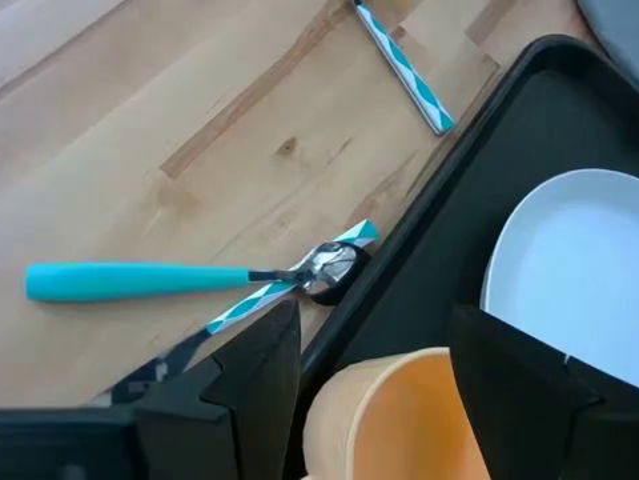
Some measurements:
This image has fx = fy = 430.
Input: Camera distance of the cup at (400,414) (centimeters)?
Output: 23.8 cm
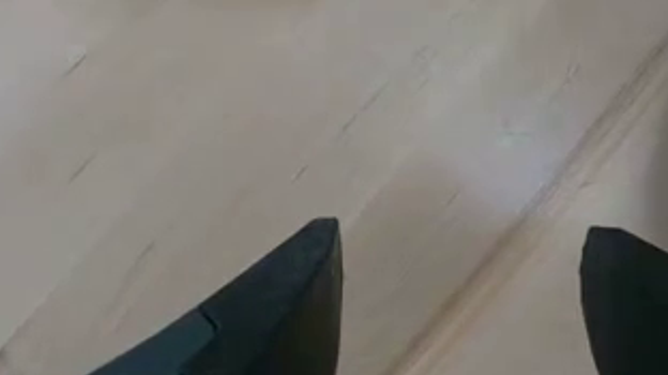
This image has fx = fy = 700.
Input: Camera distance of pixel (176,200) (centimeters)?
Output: 18.2 cm
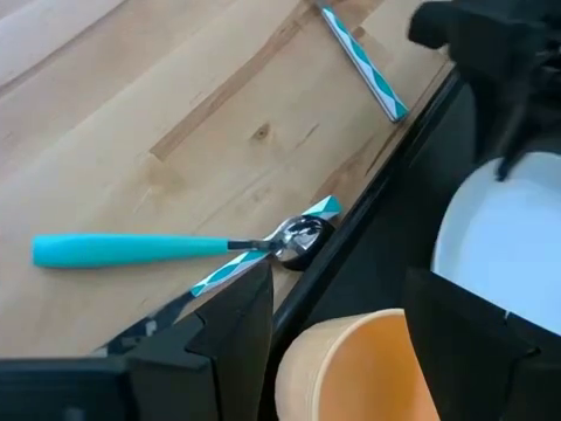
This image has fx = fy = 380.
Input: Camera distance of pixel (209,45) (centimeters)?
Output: 30.4 cm
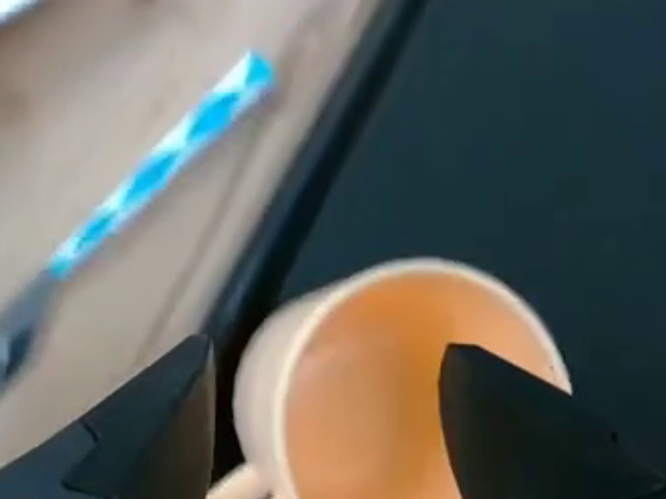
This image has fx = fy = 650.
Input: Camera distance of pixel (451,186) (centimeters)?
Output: 29.6 cm
